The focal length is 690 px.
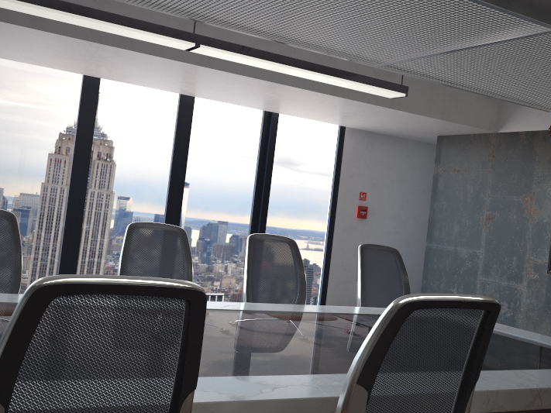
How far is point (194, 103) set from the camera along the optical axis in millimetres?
8194

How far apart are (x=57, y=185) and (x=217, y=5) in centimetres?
464

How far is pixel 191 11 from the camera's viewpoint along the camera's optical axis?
3.55 meters

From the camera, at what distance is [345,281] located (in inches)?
368

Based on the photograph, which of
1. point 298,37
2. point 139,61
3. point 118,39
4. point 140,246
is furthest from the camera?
point 139,61

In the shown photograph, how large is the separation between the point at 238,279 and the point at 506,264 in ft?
10.5

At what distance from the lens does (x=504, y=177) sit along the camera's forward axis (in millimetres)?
7886

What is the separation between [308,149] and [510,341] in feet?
17.5

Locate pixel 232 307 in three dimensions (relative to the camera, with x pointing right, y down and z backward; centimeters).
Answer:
(-25, 58, -399)

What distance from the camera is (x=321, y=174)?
911 cm

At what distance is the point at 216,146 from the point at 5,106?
2457 millimetres

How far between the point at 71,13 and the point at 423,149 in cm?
647

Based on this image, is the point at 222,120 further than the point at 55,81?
Yes

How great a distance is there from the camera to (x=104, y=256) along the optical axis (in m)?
7.77

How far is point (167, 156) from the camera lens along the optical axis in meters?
8.07

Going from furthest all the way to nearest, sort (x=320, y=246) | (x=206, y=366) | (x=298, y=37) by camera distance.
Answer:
(x=320, y=246)
(x=298, y=37)
(x=206, y=366)

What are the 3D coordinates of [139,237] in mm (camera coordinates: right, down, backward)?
(-865, 196, -4360)

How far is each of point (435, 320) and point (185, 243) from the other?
270cm

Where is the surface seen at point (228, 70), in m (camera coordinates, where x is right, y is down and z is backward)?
(-0.43, -1.24, -6.26)

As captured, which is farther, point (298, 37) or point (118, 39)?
point (118, 39)

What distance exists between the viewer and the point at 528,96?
472cm

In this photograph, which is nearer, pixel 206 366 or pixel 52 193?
pixel 206 366

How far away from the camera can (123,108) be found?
778 cm
